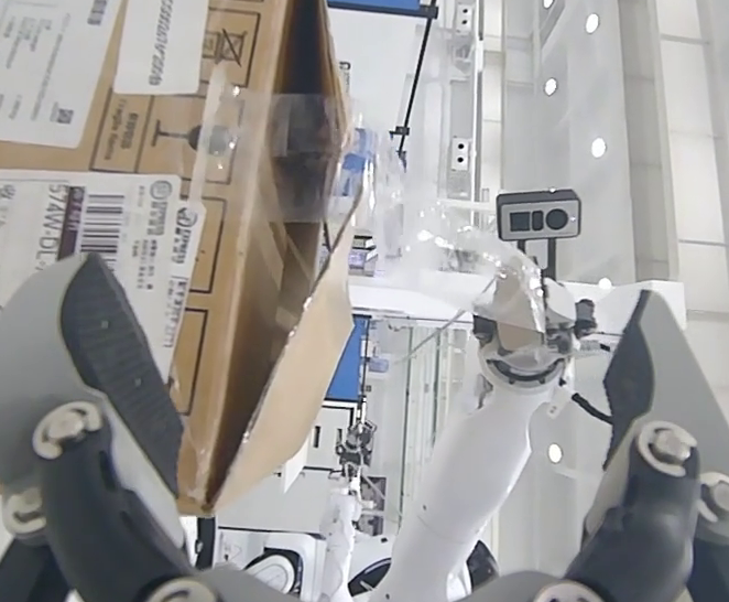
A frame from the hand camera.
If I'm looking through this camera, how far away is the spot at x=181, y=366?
16.6 cm
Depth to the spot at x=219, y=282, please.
17.2 cm
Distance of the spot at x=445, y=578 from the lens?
47.9 cm
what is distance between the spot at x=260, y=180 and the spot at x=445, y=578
42.7 cm
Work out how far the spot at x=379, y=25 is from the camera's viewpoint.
314.7 cm
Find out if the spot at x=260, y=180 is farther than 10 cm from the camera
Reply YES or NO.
YES
